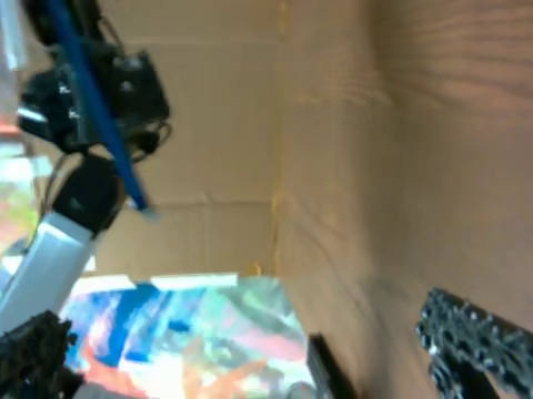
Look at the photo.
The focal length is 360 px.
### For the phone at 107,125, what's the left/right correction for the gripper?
left 3.6 in

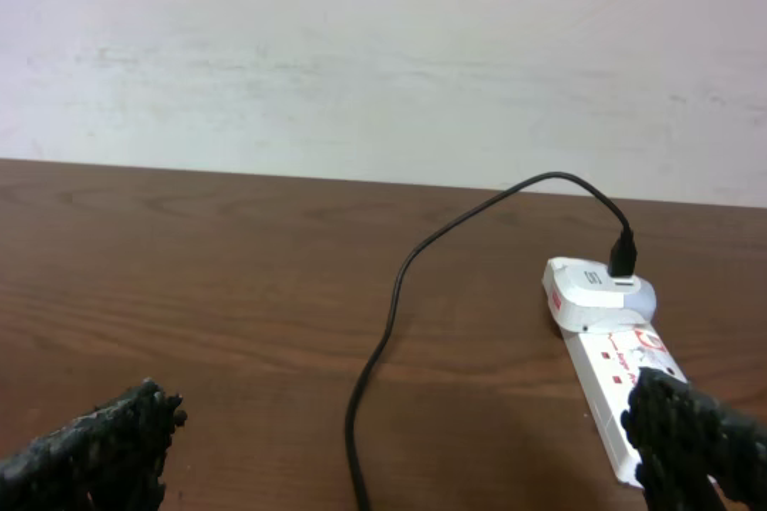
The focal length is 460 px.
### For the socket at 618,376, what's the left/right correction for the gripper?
right 5.8 in

